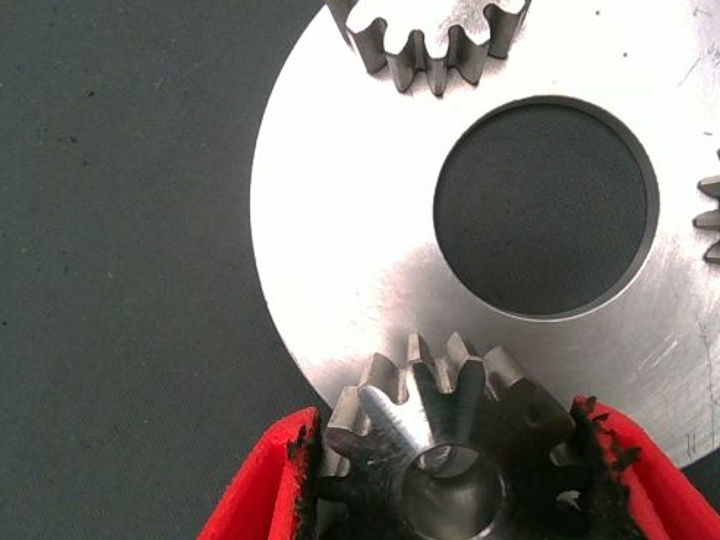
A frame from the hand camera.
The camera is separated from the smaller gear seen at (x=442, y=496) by 90 millimetres.
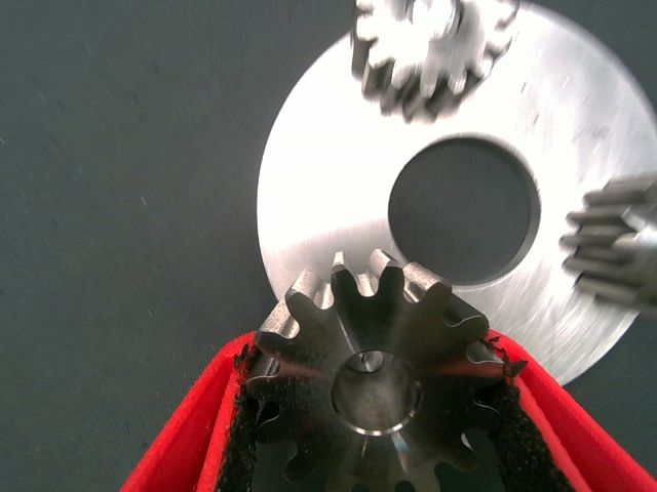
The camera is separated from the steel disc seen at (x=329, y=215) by 130 millimetres.
